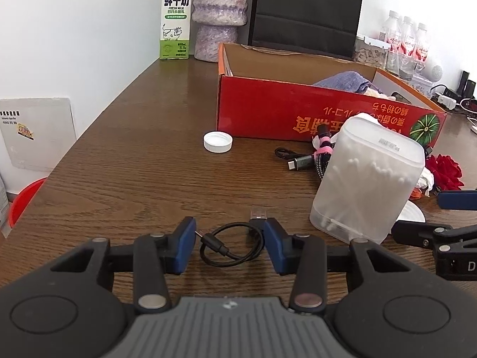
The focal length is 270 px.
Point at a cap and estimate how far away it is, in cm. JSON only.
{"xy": [216, 142], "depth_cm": 27.3}
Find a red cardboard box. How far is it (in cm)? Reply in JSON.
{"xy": [269, 96], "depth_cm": 27.4}
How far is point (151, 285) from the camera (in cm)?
6.6
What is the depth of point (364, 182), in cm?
15.7
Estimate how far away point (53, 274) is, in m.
0.061
